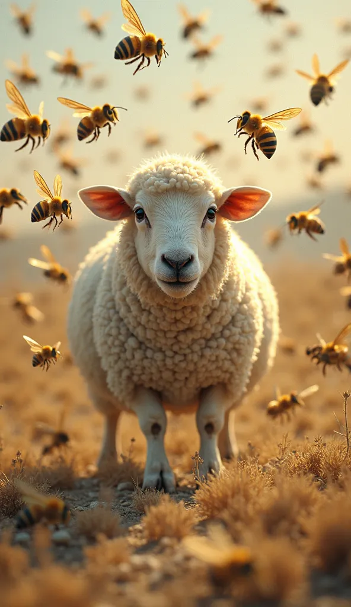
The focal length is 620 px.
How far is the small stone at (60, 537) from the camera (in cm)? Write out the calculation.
Edge pixels: (51, 537), (71, 537)
Actual span ≈ 9.8 cm
Span in the image = 71 - 51 = 20 px
Distance from the camera = focal length · actual span / span in the image = 620 · 9.8 / 20 = 303.8 cm
